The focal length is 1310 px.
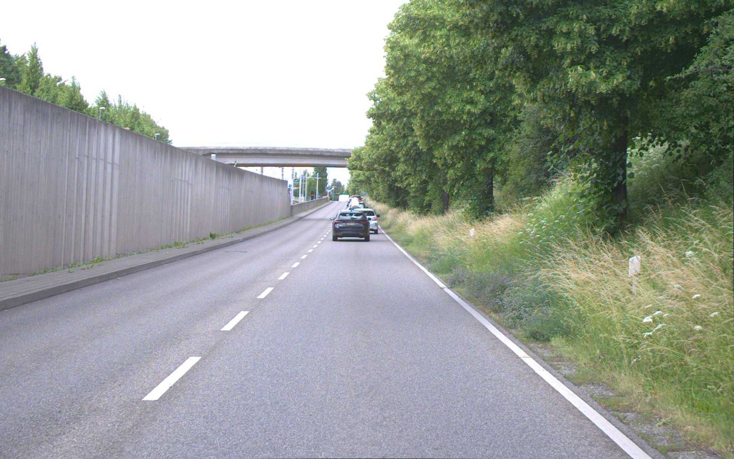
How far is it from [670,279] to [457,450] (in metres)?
3.49

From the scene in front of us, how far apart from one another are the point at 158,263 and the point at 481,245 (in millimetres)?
8013

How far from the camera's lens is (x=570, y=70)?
1922 cm

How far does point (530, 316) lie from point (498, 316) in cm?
212

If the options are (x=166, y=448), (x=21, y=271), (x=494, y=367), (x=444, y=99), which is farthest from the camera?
(x=444, y=99)

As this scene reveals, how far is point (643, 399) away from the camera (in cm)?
1067

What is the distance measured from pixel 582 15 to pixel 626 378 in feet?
25.4

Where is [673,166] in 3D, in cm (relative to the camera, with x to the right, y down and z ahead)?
(605, -114, 2563)

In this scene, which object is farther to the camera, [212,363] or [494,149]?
[494,149]

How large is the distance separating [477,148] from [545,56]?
65.4ft

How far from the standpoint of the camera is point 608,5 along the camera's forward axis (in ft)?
60.4

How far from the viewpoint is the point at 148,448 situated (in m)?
8.52

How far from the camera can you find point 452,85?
3978 cm

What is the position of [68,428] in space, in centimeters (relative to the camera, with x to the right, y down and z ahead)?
(-207, 141, 916)

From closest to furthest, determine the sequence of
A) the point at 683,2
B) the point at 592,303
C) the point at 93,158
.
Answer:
the point at 592,303, the point at 683,2, the point at 93,158

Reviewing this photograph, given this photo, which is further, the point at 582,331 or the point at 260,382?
the point at 582,331

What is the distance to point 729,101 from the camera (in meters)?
17.6

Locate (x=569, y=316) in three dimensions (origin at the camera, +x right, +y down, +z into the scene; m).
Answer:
(2.46, 1.10, 15.79)

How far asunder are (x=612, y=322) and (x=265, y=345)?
398 cm

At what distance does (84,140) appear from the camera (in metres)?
27.8

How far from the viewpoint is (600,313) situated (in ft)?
47.2

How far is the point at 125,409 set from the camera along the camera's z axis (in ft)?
32.6
